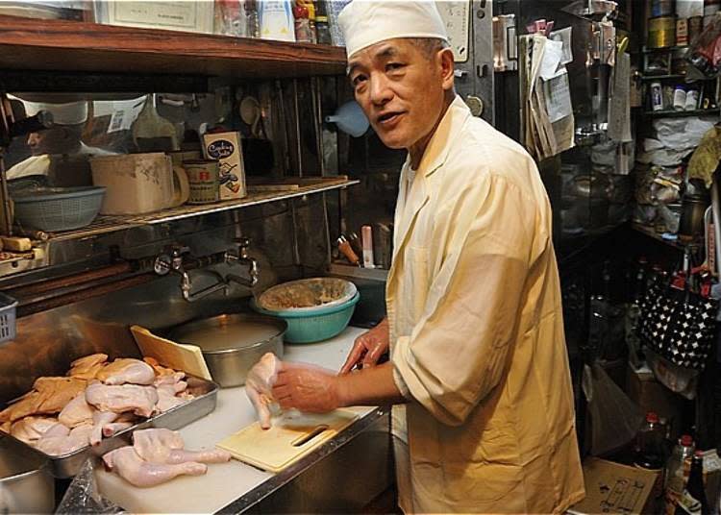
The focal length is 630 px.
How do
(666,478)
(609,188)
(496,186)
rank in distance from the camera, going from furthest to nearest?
(609,188)
(666,478)
(496,186)

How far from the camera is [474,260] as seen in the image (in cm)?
101

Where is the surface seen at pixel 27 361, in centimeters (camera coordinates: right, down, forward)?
(-72, 23, 136)

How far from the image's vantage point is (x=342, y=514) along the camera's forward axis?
1.29 meters

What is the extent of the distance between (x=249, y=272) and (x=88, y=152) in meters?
0.52

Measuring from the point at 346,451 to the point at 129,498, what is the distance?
41 centimetres

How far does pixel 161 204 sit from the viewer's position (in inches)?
53.4

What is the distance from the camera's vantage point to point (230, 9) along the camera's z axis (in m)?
1.33

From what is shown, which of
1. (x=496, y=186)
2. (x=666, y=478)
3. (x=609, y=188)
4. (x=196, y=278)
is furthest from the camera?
(x=609, y=188)

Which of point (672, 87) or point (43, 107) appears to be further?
point (672, 87)

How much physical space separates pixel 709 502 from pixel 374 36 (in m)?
2.01

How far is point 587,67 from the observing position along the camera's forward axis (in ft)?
6.88

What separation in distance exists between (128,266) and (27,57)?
1.66 ft

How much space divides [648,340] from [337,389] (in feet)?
6.22

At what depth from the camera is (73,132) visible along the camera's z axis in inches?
56.4

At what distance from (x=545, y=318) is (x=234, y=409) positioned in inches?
27.7

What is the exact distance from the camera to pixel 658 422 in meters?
2.48

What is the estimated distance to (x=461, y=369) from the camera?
1029 millimetres

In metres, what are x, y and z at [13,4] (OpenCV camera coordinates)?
(-0.55, -0.40, 0.99)

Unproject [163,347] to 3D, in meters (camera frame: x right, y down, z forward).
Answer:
(-0.46, 0.21, 1.45)

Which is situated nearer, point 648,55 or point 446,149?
point 446,149

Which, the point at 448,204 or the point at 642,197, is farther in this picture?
the point at 642,197

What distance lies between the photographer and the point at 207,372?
141cm
